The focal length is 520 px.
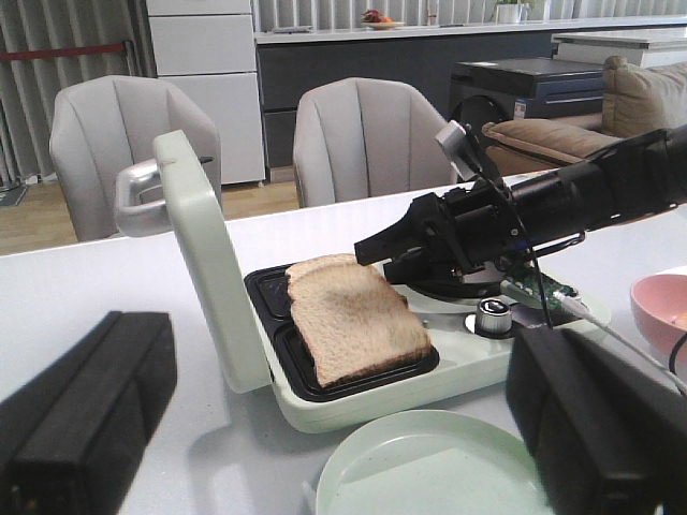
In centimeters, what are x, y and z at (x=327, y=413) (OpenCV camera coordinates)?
(-1.3, 14.4, 42.2)

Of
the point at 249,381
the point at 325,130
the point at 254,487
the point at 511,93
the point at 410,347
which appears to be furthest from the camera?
the point at 511,93

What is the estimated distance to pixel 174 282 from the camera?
732 mm

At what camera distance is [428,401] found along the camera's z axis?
46.6 centimetres

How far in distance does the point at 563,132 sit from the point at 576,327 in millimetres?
1395

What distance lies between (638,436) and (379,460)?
39.1 cm

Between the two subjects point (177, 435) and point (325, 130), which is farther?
point (325, 130)

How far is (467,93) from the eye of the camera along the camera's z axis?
241.6 cm

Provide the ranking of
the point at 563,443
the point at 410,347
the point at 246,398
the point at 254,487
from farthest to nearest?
1. the point at 246,398
2. the point at 410,347
3. the point at 254,487
4. the point at 563,443

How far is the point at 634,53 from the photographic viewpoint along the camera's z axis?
88.06 inches

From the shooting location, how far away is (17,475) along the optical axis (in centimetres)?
6.7

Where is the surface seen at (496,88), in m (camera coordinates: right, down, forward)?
(0.646, -0.617, 2.249)

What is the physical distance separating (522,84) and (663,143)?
6.101 ft

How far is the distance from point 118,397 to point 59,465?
14 millimetres

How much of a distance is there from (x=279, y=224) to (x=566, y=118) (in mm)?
1563

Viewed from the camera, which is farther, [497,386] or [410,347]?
[497,386]

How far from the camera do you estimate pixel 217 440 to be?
0.463 meters

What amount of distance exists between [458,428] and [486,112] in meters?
2.019

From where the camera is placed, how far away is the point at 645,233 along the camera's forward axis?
851mm

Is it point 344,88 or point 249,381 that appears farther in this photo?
point 344,88

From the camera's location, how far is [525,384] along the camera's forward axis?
9.6cm

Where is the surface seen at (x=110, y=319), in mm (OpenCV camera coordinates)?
(-45, 16, 101)

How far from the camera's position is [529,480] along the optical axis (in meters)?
0.407
